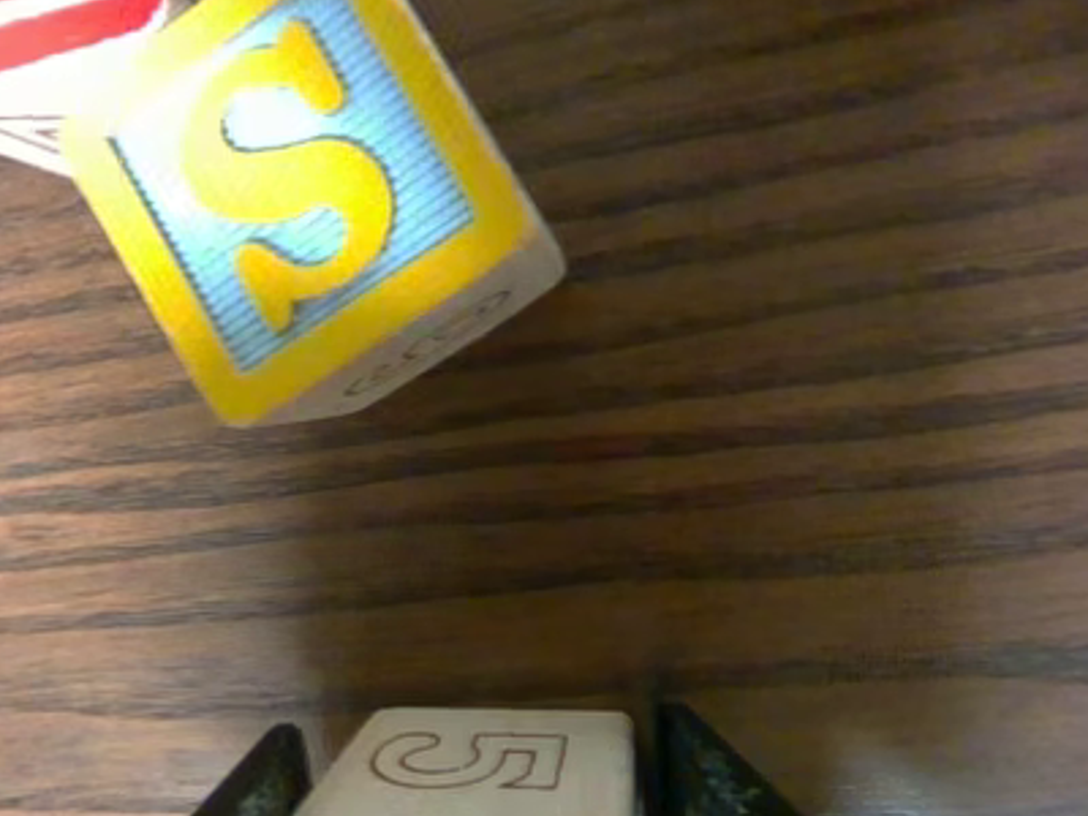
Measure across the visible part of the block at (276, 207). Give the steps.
Real size ~ 3.0 cm
Opposite edges: (142, 291), (463, 92)
Size in pixels = sqrt((463 - 142)**2 + (291 - 92)**2) = 378 px
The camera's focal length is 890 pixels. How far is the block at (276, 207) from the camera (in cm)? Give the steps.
Depth = focal length * real size / size in pixels = 890 * 3.0 / 378 = 7.1 cm
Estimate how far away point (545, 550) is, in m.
0.098
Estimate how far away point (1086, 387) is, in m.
0.085
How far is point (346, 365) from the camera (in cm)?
7.0
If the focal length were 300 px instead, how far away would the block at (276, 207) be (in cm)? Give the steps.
Depth = focal length * real size / size in pixels = 300 * 3.0 / 378 = 2.4 cm
